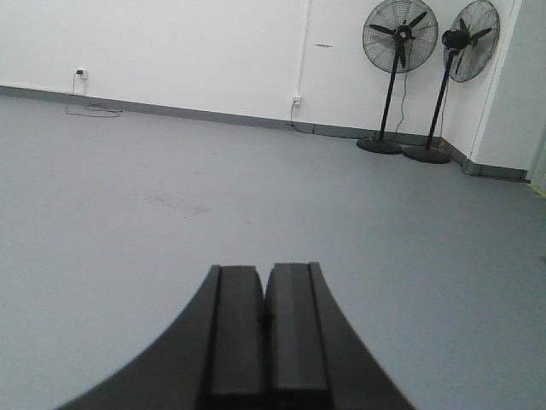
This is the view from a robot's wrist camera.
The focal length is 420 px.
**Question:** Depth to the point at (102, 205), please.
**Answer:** About 84.6 in

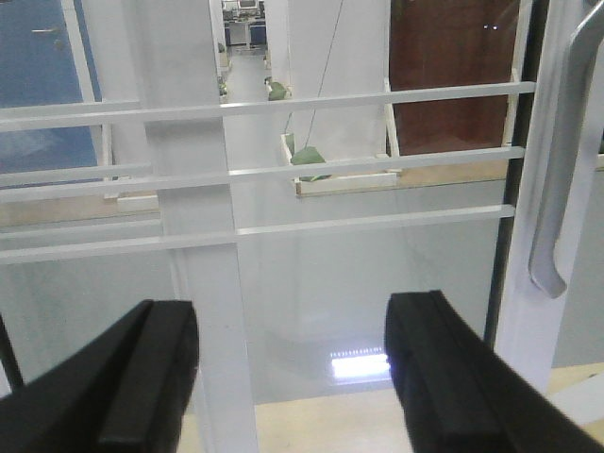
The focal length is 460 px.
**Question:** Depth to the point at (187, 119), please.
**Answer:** About 18.7 in

